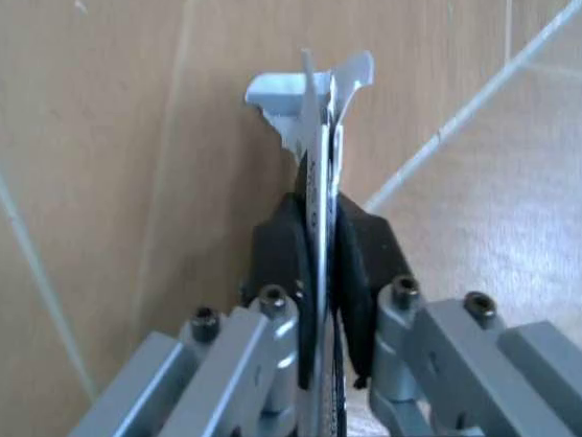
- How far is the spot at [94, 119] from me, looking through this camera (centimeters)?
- 14.0cm
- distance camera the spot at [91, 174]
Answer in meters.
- 0.138m
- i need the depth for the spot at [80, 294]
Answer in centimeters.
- 13.6cm
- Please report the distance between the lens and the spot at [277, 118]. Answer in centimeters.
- 15.3cm
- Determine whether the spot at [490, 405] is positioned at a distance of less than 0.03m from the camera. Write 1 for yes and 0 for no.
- 0
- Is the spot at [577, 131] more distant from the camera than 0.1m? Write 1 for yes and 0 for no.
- 1
